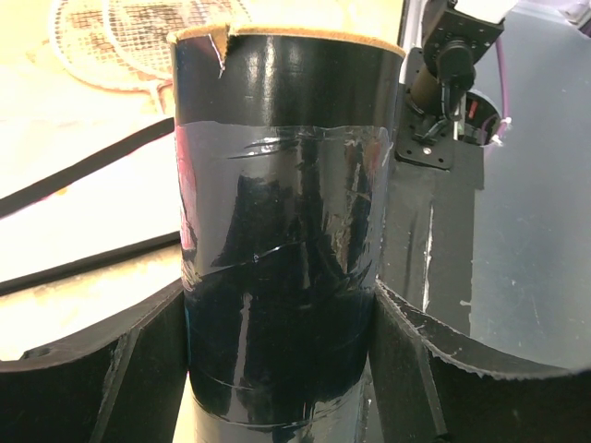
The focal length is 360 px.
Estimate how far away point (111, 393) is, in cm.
7.7
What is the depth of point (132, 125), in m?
0.382
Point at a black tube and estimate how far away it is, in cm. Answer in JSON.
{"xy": [282, 185], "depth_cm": 8.4}
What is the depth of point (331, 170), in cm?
8.6
